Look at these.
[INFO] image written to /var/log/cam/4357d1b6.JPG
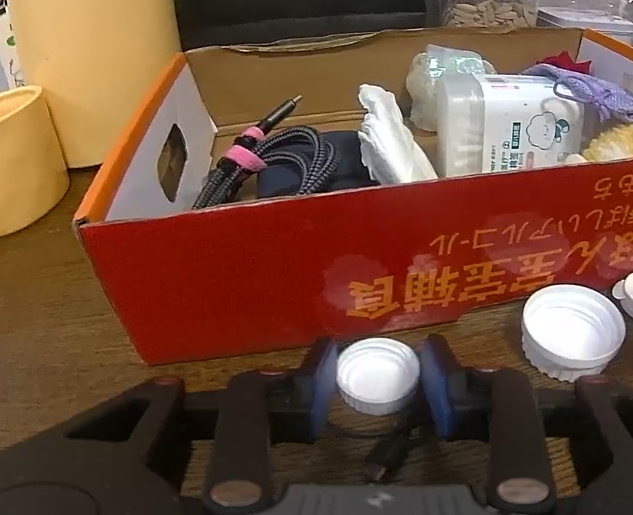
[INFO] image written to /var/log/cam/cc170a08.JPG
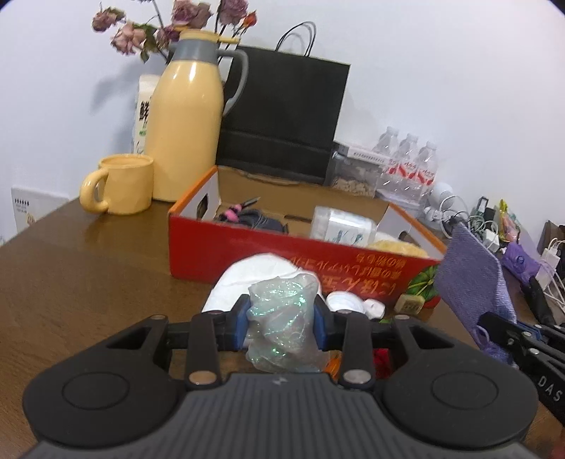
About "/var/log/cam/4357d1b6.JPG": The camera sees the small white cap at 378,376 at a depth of 16.5 centimeters.
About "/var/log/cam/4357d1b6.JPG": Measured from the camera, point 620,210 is 16.4 centimeters away.
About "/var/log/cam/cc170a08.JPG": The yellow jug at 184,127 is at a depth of 38.7 centimeters.
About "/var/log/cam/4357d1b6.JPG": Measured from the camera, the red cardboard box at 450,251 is 16.6 centimeters away.
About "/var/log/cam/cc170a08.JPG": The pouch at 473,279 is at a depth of 16.8 centimeters.
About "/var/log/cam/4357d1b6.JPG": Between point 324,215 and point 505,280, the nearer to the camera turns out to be point 324,215.
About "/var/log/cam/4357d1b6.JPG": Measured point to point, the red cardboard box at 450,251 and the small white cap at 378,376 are 5.0 centimeters apart.
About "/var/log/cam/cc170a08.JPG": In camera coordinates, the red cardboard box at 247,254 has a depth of 24.1 centimeters.
